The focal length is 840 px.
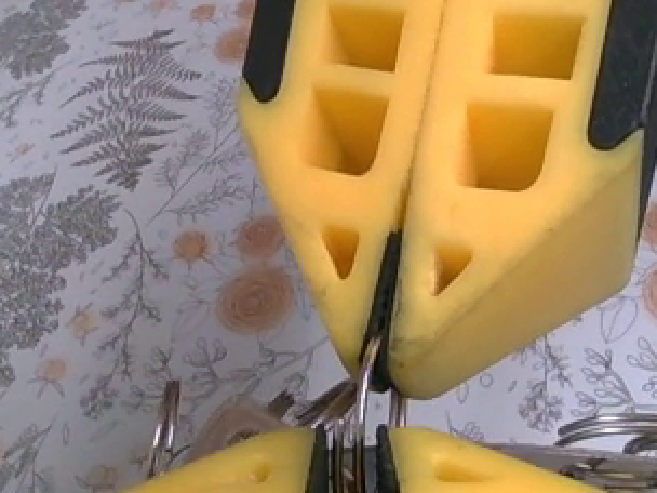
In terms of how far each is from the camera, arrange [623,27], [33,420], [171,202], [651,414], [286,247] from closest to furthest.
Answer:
[623,27], [651,414], [33,420], [286,247], [171,202]

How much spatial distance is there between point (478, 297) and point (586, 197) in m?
0.016

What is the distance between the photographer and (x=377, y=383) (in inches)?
4.05

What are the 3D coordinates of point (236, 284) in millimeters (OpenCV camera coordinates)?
(-47, 18, 433)

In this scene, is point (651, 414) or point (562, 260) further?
point (651, 414)

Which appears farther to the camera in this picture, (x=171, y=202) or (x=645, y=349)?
(x=171, y=202)

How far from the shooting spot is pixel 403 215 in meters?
0.100

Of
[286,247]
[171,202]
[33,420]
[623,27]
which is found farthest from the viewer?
[171,202]

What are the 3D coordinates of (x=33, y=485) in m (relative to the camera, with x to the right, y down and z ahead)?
(-0.130, 0.105, 0.385)

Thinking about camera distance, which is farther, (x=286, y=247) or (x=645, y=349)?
(x=286, y=247)

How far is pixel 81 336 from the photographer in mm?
433

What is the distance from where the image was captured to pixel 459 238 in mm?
96

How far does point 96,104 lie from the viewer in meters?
0.555

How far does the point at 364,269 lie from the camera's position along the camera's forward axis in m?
0.100

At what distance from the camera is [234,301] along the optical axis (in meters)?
0.427

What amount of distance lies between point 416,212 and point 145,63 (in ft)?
1.671

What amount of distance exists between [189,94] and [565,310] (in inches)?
18.13

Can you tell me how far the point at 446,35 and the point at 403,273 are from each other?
0.029 metres

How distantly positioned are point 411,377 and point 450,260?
15mm

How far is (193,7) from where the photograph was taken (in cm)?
60.8

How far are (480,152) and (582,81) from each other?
1.6 centimetres

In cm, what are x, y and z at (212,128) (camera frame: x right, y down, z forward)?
(-7.1, -7.3, 51.5)

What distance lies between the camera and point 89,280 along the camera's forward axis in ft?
1.498
